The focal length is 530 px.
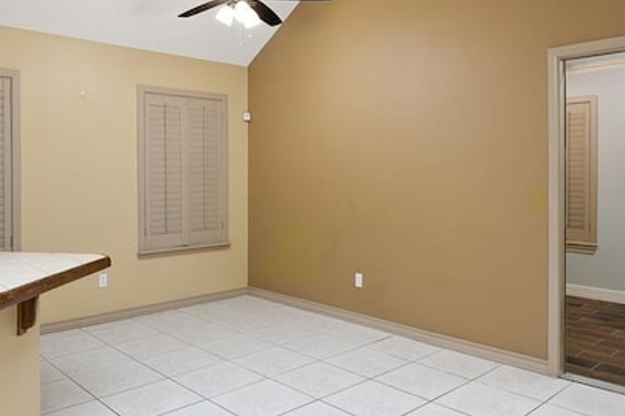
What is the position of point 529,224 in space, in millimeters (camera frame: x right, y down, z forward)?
(1522, 111, 3689)

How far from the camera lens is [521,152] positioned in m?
3.70

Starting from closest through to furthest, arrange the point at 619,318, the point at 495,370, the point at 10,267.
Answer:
1. the point at 10,267
2. the point at 495,370
3. the point at 619,318

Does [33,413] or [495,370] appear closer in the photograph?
[33,413]

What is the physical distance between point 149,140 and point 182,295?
5.42 ft

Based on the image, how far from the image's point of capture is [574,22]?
3.41 meters

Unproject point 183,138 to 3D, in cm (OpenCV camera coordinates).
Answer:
(-135, -73, 548)

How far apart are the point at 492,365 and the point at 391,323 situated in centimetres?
100

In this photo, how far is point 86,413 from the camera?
309cm

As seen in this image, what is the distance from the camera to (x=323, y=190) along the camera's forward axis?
17.0ft

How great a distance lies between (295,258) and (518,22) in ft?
10.1

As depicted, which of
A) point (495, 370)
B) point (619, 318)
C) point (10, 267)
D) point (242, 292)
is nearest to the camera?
point (10, 267)

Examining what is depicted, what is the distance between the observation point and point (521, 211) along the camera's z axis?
3.73 meters

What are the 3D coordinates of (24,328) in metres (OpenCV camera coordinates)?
(-1.40, 0.58, 2.58)

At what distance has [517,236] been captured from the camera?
12.3 ft

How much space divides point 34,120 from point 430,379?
3.84 metres

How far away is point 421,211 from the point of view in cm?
436

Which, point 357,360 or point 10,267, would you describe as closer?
point 10,267

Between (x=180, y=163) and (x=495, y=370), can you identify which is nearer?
(x=495, y=370)

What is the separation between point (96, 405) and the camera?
3195mm

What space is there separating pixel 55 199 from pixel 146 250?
1.00 meters

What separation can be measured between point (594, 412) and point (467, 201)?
1.61 meters

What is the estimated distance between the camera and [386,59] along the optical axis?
452 cm
